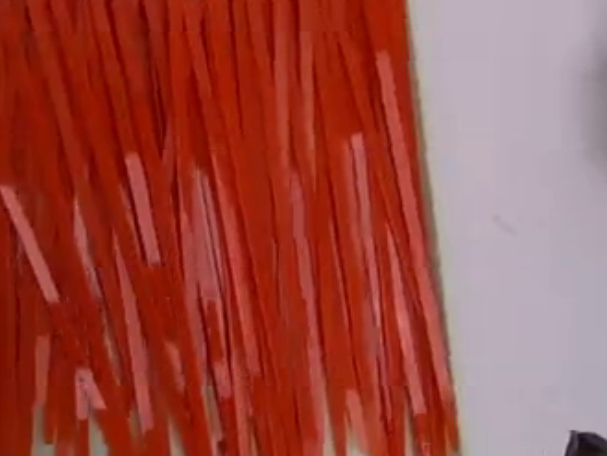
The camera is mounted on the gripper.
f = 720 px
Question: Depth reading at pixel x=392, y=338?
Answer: 320 millimeters

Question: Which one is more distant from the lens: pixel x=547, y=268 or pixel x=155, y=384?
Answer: pixel x=547, y=268

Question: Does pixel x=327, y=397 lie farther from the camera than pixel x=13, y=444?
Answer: yes

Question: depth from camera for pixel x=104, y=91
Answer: 283 millimeters

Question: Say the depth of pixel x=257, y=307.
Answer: 300 millimeters

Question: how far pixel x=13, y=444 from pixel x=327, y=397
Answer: 130 millimeters

